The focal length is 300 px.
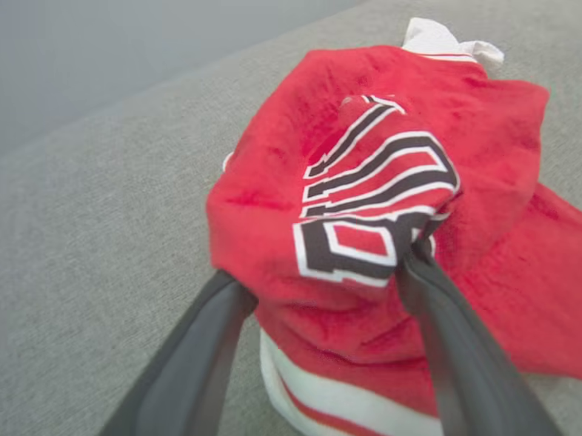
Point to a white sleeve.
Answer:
(444, 39)

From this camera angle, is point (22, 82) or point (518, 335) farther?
point (22, 82)

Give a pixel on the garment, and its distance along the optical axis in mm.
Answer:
[474,151], 145 mm

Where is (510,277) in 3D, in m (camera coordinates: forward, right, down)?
(0.128, 0.102, 0.028)

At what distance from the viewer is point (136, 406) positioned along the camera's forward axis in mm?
54

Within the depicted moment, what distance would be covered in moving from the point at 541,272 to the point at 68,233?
0.860 feet

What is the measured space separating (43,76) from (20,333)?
0.421 metres

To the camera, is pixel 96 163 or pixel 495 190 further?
pixel 96 163

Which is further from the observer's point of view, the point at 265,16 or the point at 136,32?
the point at 265,16

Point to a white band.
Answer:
(323,393)

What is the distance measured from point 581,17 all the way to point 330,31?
0.298m

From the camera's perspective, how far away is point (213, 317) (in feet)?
0.231

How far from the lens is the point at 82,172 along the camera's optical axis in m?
0.222

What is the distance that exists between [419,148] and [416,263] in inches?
1.69

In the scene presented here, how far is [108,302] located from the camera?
16.3 centimetres

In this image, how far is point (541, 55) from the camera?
0.250m

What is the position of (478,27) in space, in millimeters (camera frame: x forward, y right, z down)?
(291, 202, -207)

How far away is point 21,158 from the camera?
244 mm

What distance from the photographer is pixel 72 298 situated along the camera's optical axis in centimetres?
16.7

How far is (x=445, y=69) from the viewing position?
184mm
